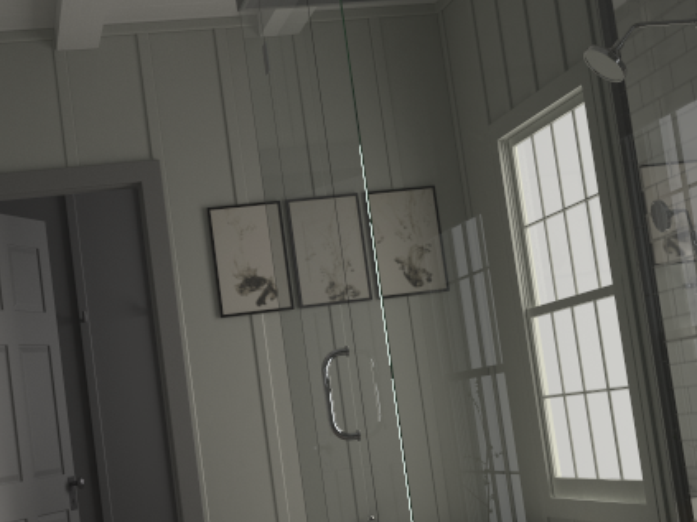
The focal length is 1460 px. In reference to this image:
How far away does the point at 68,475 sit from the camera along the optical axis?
647cm

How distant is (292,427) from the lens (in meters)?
6.02

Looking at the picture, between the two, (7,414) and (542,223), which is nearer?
(542,223)

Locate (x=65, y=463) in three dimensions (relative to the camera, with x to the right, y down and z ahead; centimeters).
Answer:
(-125, 89, 645)

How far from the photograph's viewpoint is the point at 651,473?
129 inches

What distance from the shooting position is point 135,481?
7.13 meters

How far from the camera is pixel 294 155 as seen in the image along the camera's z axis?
3913 mm

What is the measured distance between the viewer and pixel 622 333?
3.30 metres

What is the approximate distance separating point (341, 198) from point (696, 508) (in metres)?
1.08

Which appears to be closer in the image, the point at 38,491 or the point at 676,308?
the point at 676,308

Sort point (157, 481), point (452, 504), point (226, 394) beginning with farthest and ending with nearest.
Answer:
1. point (157, 481)
2. point (226, 394)
3. point (452, 504)

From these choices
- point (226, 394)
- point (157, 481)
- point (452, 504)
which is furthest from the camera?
point (157, 481)

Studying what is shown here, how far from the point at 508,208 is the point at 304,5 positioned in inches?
30.2

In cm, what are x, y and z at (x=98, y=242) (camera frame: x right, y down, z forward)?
(-124, -9, 725)

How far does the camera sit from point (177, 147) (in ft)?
19.9

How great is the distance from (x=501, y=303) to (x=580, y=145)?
42cm

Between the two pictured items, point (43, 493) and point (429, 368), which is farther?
point (43, 493)

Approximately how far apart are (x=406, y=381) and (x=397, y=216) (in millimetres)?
364

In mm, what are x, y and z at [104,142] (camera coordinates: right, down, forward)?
(-998, -487, 6000)

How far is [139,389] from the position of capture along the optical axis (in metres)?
7.20

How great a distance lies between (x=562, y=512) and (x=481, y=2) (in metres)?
1.17

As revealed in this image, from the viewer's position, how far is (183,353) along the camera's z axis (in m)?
5.95

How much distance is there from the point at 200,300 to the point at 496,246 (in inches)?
114
